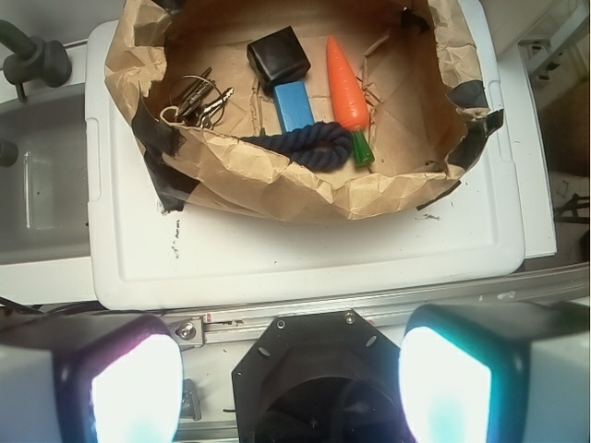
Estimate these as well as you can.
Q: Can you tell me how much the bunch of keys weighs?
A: No, I can't tell how much the keys weigh from a photo.
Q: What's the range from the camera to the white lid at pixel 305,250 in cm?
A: 28.0
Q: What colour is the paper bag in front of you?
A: The paper bag is brown.
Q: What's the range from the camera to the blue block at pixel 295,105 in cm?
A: 27.5
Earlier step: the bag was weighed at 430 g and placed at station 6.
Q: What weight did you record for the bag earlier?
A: 430 g
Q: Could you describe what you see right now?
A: I see an open paper bag on a white plastic surface, holding a toy carrot, a loop of rope, some keys and a couple of blocky objects, with my gripper at the bottom of the view.
